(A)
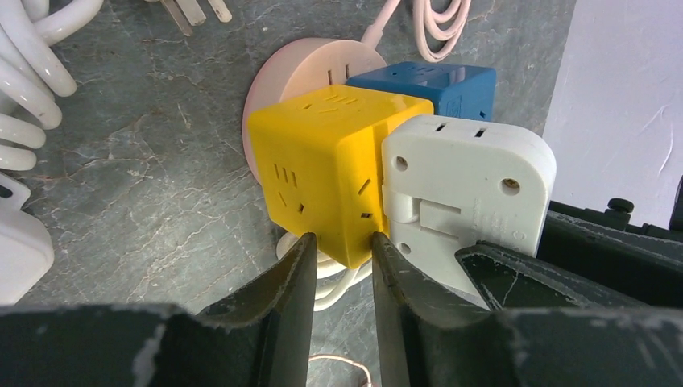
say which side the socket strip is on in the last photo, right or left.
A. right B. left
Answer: A
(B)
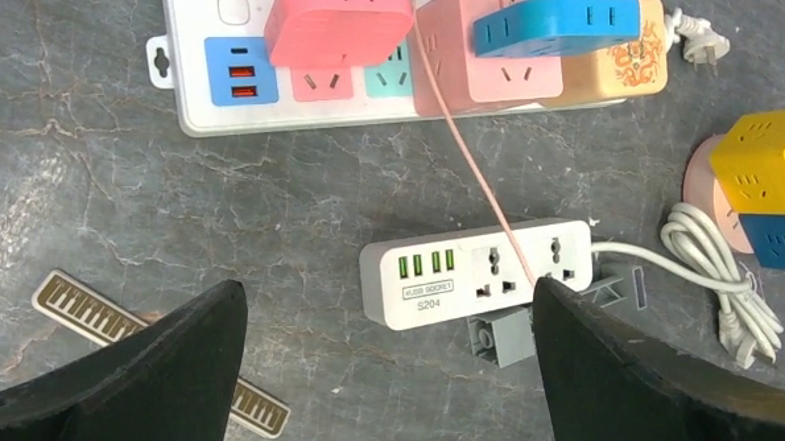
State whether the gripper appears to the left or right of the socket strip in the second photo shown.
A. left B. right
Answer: B
